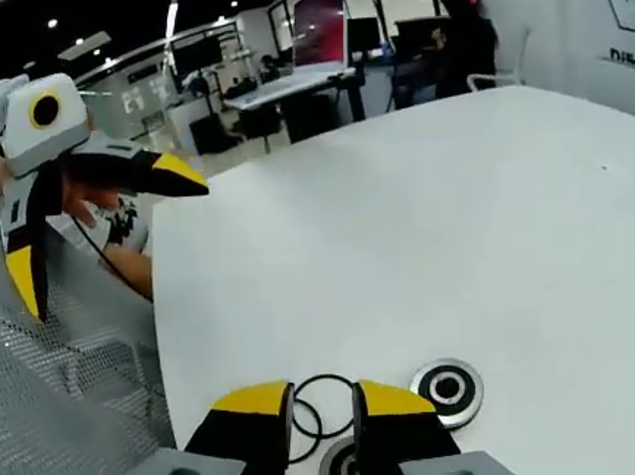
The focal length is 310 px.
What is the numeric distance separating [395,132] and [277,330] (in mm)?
428

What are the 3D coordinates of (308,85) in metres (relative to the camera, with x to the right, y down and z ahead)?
(-0.019, -0.302, 0.567)

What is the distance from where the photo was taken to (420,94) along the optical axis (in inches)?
66.82

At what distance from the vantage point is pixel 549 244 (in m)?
0.22

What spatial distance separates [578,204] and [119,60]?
480.3 cm

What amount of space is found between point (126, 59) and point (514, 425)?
4.82 meters

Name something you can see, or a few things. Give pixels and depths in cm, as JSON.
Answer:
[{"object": "metal wheel", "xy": [342, 472], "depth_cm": 11.7}]

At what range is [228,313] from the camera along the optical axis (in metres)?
0.25

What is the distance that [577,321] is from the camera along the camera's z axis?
0.16m

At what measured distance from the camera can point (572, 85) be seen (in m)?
1.06

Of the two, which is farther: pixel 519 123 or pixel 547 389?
pixel 519 123

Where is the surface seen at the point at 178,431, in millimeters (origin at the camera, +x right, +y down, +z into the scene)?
(-94, 131, 164)

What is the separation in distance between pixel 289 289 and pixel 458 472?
8.47 inches

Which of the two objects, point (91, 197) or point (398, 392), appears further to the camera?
point (91, 197)

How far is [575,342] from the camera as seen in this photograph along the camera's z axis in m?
0.14

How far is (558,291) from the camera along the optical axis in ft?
0.60

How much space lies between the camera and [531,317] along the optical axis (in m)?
0.17
